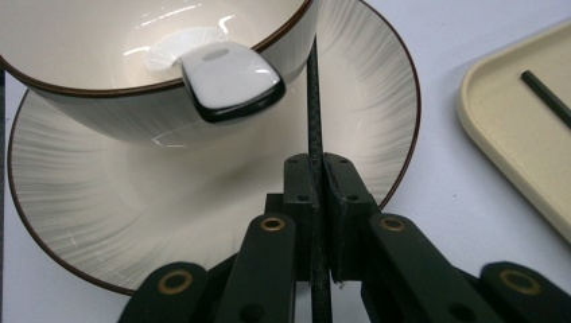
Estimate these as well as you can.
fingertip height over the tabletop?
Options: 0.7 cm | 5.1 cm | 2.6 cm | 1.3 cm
2.6 cm
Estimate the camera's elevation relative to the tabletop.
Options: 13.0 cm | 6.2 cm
13.0 cm
